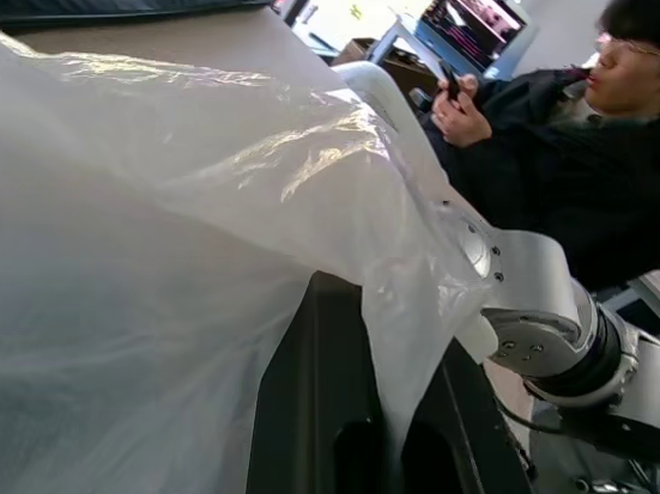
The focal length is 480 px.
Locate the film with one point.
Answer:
[141, 251]

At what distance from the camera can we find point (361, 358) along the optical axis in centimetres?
6.3

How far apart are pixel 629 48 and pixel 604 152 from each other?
0.199 metres

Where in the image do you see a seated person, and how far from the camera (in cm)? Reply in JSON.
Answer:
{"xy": [598, 144], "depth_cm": 93.6}

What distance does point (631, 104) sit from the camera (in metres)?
0.940

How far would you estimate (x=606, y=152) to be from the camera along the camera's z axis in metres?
0.926

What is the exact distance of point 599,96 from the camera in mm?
963

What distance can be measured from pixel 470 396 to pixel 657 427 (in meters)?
0.283

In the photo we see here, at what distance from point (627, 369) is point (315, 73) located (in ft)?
1.860

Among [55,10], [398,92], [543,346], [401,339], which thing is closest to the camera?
[401,339]

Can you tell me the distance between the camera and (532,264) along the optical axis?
241 mm

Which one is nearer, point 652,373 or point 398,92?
point 652,373

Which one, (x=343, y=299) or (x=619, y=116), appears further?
(x=619, y=116)

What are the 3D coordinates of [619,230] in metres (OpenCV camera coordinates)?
(0.548, -0.032, 0.910)

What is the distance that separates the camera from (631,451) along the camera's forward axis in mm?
292

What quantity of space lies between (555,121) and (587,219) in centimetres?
24.8

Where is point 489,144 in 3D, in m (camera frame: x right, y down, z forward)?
(0.325, -0.211, 0.976)

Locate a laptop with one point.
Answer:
(478, 19)

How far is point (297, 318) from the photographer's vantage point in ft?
0.240

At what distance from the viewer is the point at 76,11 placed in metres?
0.398
